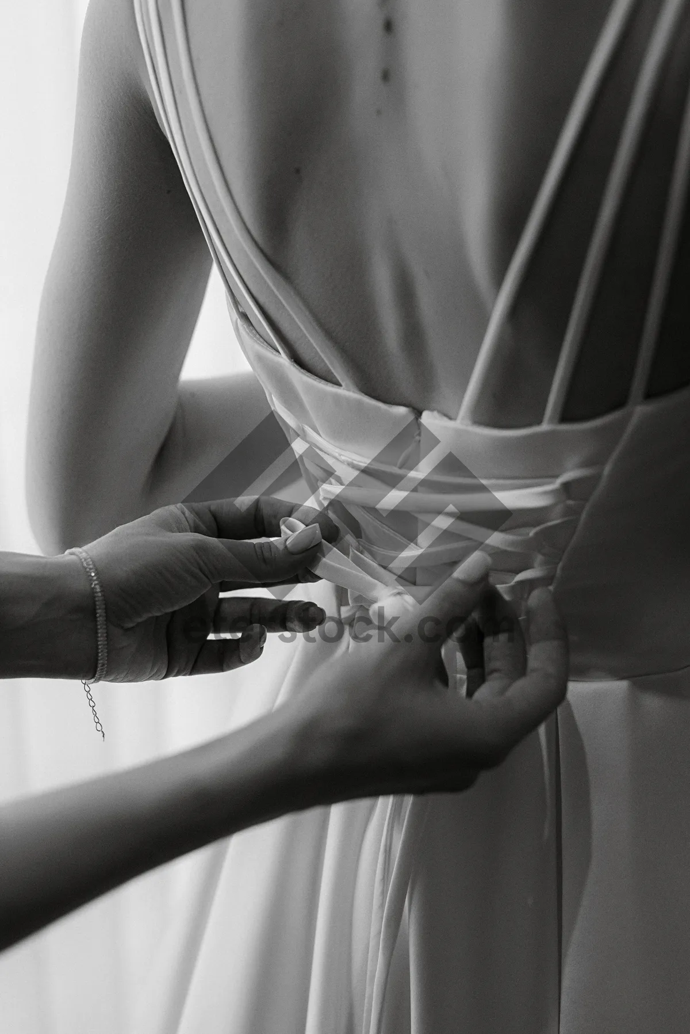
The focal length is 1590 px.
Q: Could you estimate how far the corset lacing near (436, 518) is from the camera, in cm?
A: 66.9 cm.
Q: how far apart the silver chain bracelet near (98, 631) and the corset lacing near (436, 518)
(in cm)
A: 22.6 cm.
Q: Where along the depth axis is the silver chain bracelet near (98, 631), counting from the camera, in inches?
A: 32.0 in.
